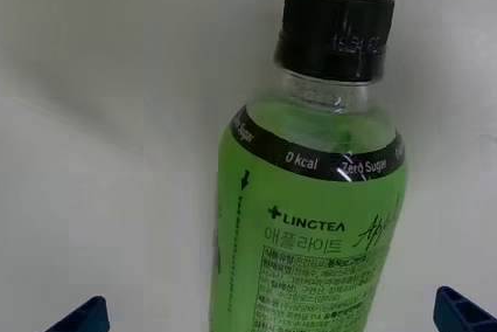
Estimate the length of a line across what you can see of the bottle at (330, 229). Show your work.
True size ≈ 5.5 cm
Edge pixels: (217, 222), (394, 233)
Apparent size = sqrt((394 - 217)^2 + (233 - 222)^2) = 177 px
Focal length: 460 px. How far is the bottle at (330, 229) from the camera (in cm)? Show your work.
Distance from the camera = focal length * true size / apparent size = 460 * 5.5 / 177 = 14.3 cm
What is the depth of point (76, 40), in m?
0.185
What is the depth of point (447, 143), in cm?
17.0
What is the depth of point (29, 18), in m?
0.185
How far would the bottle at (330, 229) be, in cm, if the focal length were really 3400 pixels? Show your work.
Distance from the camera = focal length * true size / apparent size = 3400 * 5.5 / 177 = 105.6 cm
